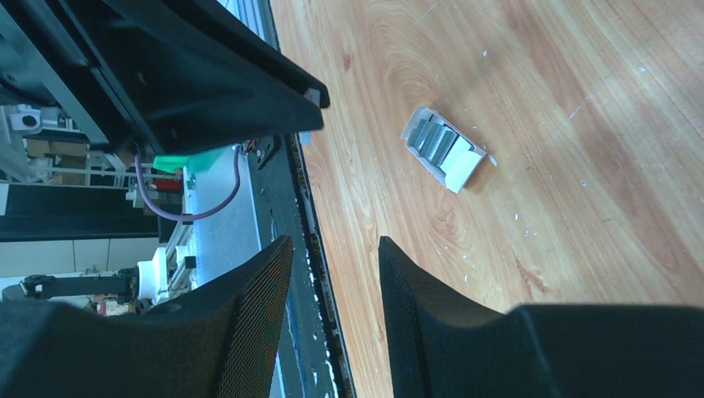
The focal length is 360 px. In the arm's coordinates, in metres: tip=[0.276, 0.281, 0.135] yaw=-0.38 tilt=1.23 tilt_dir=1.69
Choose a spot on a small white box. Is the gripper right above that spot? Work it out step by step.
Small white box: at (453, 172)
Spot straight below the gripper: (493, 241)
Error right in the image ≈ -0.014 m
Error up in the image ≈ 0.044 m
Image right, in the arm's axes = (cos(yaw), sin(yaw)) = (cos(-0.38), sin(-0.38)) = (0.929, -0.371)
Image up, in the arm's axes = (-sin(yaw), cos(yaw)) = (0.371, 0.929)
Move = error right * image right + error up * image up = -0.014 * (0.929, -0.371) + 0.044 * (0.371, 0.929) = (0.003, 0.046) m
Target = tip + move = (0.276, 0.281) + (0.003, 0.046) = (0.279, 0.327) m
Length of the move = sqrt(0.003^2 + 0.046^2) = 0.046 m
Lined up (within 0.02 m)? 0.046 >= 0.02, so no
